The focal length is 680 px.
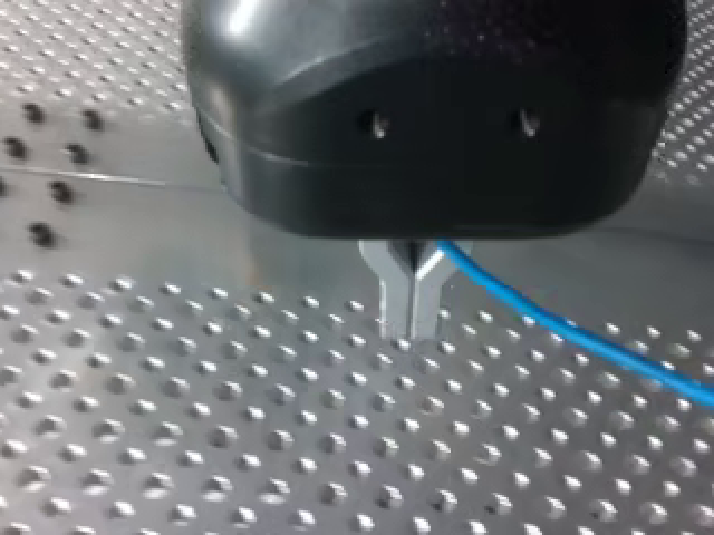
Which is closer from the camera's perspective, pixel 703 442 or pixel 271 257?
pixel 703 442

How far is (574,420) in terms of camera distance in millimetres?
277

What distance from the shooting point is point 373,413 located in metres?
0.262

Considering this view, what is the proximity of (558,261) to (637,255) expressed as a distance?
0.152 ft

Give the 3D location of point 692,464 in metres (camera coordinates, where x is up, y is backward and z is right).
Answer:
(-0.078, -0.267, 0.133)

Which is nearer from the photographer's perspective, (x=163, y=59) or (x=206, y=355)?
(x=206, y=355)

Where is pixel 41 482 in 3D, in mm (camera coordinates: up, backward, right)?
(-72, -225, -105)

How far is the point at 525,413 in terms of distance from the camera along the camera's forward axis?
10.85 inches

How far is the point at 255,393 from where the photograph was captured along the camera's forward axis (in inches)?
10.29

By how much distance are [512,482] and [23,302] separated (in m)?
0.206

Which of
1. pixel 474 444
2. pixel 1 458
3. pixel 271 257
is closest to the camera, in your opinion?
pixel 1 458

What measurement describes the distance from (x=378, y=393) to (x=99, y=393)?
106 mm

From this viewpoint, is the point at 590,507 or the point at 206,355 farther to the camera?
the point at 206,355

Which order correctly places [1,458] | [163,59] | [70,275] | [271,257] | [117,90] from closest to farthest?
[1,458]
[70,275]
[271,257]
[117,90]
[163,59]

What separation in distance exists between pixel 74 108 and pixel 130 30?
0.306 feet

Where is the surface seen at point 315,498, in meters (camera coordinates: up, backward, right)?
(-0.081, -0.235, -0.014)

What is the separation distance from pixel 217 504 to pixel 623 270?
0.756 ft

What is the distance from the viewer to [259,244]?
1.051 ft

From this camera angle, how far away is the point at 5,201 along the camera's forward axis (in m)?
0.315

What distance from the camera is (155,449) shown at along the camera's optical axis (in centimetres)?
23.9

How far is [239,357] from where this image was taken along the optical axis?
27.2 cm

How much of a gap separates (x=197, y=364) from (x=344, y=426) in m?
0.063

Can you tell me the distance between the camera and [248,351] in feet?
0.903
